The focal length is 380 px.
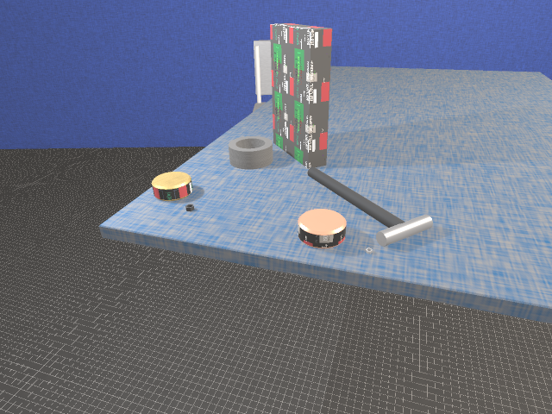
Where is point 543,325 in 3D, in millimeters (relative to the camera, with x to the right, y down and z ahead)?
(1005, 445, 1427)

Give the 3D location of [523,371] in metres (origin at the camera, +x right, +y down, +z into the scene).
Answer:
(0.822, 0.545, 1.260)

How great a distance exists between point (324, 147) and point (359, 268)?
0.414 metres

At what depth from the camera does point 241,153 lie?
93.6 cm

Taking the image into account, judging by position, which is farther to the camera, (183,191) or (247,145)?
(247,145)

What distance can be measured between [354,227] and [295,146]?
351mm

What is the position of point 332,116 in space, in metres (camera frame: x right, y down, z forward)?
(0.198, -0.316, 1.333)

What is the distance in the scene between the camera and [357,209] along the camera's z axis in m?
0.767

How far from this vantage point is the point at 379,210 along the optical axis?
2.341ft

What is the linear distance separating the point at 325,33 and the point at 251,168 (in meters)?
0.351

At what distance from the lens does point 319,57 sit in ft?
2.710

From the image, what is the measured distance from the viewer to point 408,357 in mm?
1318

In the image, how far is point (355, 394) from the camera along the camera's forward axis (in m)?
1.202

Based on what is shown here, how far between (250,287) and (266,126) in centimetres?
73.5

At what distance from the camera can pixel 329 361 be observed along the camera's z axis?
1.310 meters

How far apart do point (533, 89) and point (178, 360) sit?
1.792m

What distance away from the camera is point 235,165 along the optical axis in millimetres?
962

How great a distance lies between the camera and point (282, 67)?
3.119 ft

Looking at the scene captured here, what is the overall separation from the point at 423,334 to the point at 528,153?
0.743 m

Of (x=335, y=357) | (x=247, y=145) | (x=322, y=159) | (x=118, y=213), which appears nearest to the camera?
(x=118, y=213)

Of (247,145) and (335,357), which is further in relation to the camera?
(335,357)

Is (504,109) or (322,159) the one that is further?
(504,109)

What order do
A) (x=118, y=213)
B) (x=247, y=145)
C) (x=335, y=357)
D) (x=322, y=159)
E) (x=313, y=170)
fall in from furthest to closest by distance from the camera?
1. (x=335, y=357)
2. (x=247, y=145)
3. (x=322, y=159)
4. (x=313, y=170)
5. (x=118, y=213)
